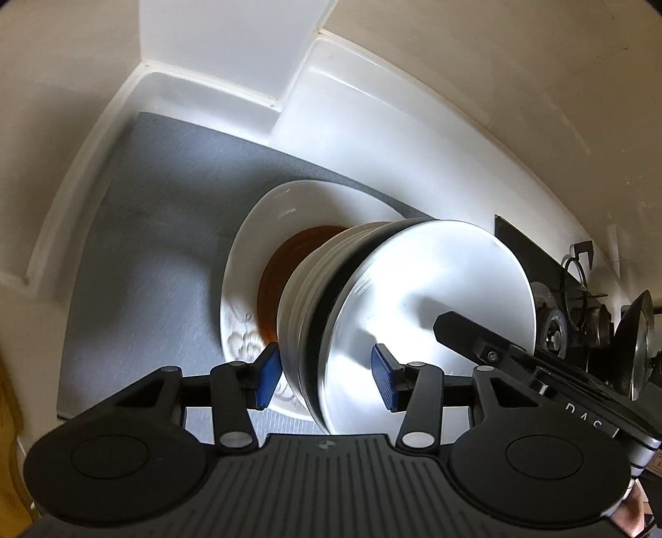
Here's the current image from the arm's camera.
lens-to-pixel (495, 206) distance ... 444 mm
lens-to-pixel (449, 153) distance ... 412 mm
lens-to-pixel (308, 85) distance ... 331 mm
